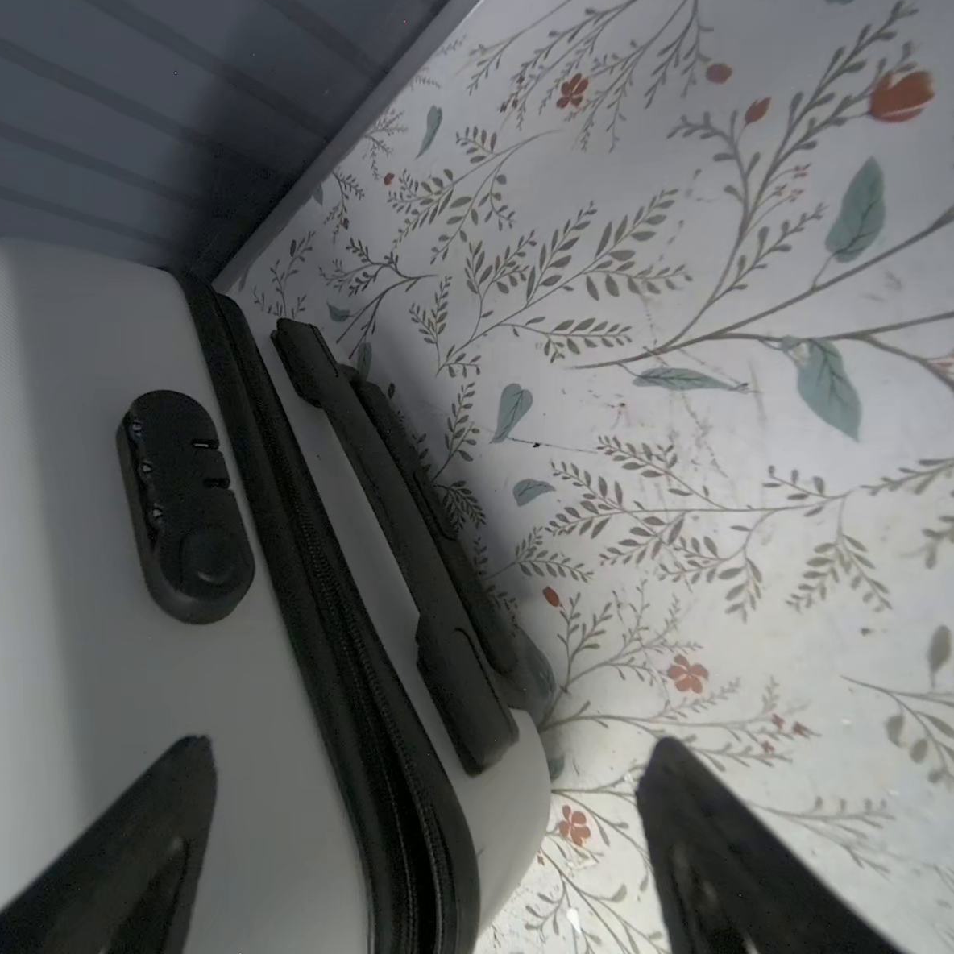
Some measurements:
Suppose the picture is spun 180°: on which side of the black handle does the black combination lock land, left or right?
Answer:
right
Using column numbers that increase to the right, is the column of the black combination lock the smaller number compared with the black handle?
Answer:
yes
